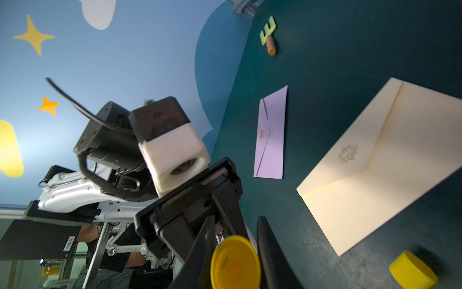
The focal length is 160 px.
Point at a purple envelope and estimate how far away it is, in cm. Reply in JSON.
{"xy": [268, 165], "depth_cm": 40.9}
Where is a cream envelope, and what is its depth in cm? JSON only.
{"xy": [397, 152], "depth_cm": 20.4}
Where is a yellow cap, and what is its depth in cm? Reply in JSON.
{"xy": [413, 274], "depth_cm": 15.7}
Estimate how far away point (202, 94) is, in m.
0.724
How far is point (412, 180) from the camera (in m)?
0.187
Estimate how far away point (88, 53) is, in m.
0.559
